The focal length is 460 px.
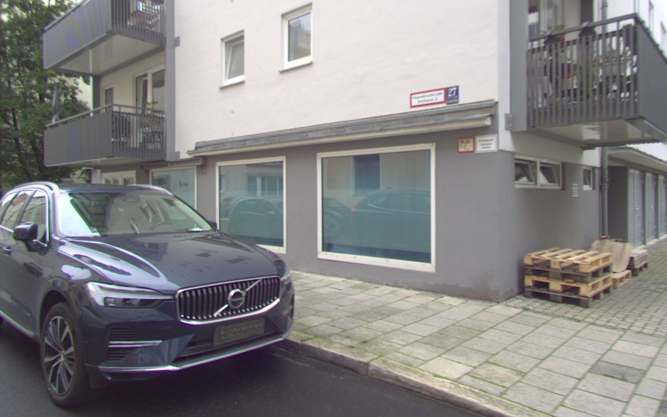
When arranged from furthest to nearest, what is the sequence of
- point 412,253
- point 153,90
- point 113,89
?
point 113,89, point 153,90, point 412,253

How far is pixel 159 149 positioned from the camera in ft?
36.6

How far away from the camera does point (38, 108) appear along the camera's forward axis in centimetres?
2286

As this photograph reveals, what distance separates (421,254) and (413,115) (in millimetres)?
1991

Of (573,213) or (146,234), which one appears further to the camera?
(573,213)

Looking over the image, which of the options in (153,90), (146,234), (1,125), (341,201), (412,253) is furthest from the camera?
(1,125)

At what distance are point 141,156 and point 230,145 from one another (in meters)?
2.61

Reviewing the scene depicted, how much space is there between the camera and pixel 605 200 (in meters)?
9.31

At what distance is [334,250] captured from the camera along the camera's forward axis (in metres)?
7.91

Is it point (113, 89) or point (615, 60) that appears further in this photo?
point (113, 89)

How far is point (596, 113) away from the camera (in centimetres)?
531

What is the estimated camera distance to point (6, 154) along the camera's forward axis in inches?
898

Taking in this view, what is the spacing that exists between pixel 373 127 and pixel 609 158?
575 cm

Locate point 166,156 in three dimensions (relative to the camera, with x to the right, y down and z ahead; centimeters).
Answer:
(-404, -123, 1120)

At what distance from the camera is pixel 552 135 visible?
702cm

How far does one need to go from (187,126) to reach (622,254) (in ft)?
31.1

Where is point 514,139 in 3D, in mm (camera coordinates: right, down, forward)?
(2423, -896, 5994)

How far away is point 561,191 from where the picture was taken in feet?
24.6

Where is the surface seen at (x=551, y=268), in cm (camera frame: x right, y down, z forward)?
(290, 77, 603)

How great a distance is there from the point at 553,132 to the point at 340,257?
3.84m

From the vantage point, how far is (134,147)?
13042 millimetres

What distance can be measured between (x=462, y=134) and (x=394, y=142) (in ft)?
3.73
